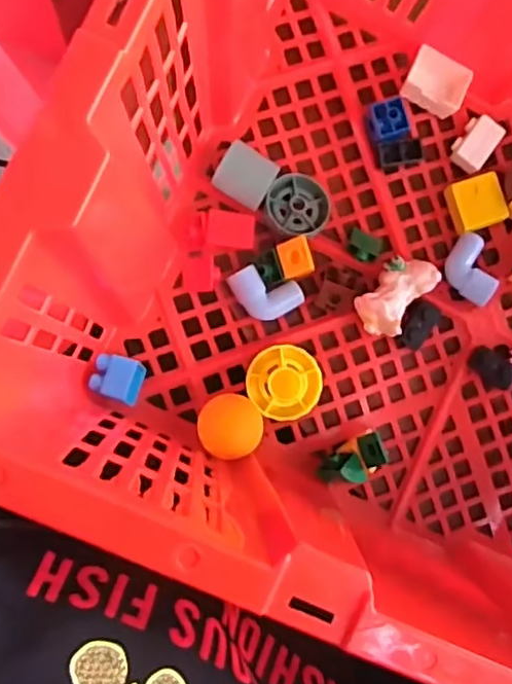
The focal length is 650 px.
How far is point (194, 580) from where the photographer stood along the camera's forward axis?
231 mm

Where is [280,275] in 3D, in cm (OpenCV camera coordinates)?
(1.5, -4.0, 39.2)

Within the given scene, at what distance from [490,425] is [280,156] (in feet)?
0.700

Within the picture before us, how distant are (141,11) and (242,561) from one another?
0.665 ft

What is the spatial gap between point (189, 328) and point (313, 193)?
4.36 inches

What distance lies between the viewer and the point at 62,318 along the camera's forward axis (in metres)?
0.304

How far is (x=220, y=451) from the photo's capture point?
1.202 feet

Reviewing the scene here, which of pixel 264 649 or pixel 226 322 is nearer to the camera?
pixel 264 649

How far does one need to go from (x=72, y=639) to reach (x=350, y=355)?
231mm

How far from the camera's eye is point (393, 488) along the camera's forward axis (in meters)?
0.398

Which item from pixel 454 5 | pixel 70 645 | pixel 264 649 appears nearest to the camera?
pixel 70 645

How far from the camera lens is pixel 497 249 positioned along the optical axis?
41.7 cm

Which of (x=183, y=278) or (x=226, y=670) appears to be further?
(x=183, y=278)

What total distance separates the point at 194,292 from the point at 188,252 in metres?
0.024

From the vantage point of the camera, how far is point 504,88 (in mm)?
412

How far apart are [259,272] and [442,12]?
18.5cm

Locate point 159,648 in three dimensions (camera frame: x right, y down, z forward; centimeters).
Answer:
(-3.6, 11.4, 23.8)

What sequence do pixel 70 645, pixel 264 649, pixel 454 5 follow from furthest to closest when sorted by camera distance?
pixel 454 5 → pixel 264 649 → pixel 70 645

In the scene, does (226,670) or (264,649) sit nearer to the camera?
(226,670)

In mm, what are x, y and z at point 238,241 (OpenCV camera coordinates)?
(-10, -59, 385)

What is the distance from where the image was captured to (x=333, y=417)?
0.397m

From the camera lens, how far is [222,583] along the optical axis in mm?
232

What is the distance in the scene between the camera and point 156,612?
0.814 ft
